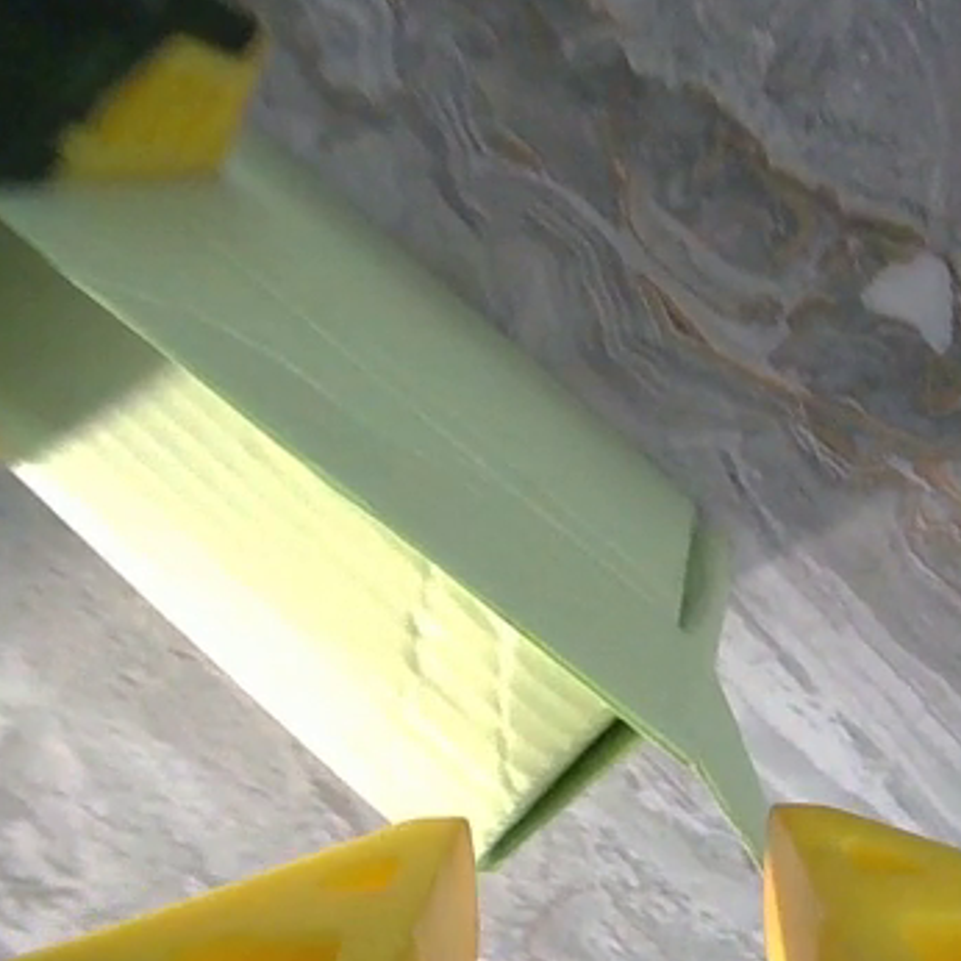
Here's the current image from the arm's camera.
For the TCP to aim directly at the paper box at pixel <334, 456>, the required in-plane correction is 0.028 m left and 0.026 m up.
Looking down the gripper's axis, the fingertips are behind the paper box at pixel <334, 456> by 0.026 m.
